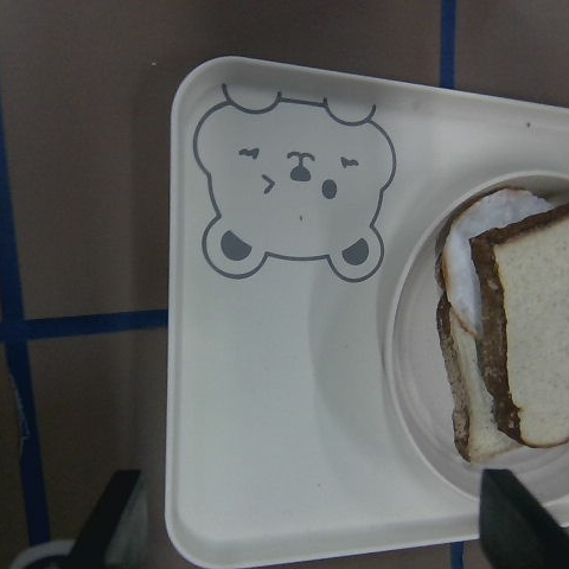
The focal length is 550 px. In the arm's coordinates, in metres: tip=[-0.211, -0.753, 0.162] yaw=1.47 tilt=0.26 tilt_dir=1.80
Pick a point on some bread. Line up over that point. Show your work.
Bread: pixel (555, 269)
Spot straight below the gripper: (229, 391)
Offset right in the picture ≈ 0.170 m
Offset up in the picture ≈ 0.059 m
Picture right, in the arm's axes = (cos(yaw), sin(yaw)) = (cos(1.47), sin(1.47)) = (0.101, 0.995)
Picture up, in the arm's axes = (-sin(yaw), cos(yaw)) = (-0.995, 0.101)
Move = offset right * picture right + offset up * picture up = 0.170 * (0.101, 0.995) + 0.059 * (-0.995, 0.101) = (-0.042, 0.175) m
New position = tip + move = (-0.211, -0.753) + (-0.042, 0.175) = (-0.253, -0.578) m
Length of the move = sqrt((-0.042)^2 + 0.175^2) = 0.180 m
Lined up before moving (within 0.02 m)? 0.180 >= 0.02, so no
